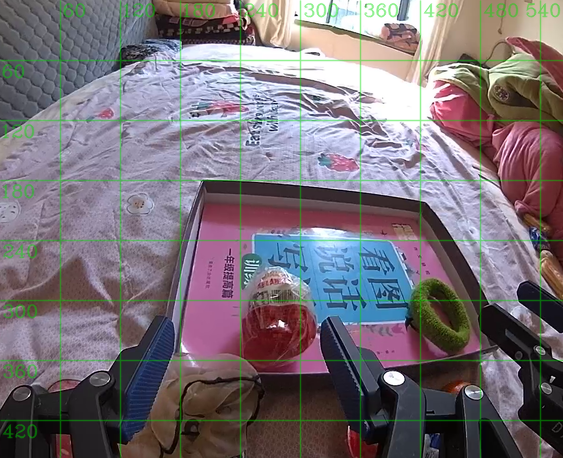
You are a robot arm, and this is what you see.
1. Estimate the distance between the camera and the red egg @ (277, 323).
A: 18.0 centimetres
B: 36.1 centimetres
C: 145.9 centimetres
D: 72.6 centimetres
A
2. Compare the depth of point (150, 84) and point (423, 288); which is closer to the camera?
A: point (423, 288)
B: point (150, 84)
A
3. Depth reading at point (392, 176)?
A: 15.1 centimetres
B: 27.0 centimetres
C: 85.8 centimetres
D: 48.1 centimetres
D
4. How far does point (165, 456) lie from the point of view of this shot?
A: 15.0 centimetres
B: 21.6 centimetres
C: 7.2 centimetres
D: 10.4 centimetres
D
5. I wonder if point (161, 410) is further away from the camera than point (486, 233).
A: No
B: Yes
A
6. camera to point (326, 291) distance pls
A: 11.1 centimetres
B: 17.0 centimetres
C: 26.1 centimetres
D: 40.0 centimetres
C
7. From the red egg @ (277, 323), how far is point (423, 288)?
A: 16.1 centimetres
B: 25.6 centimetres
A
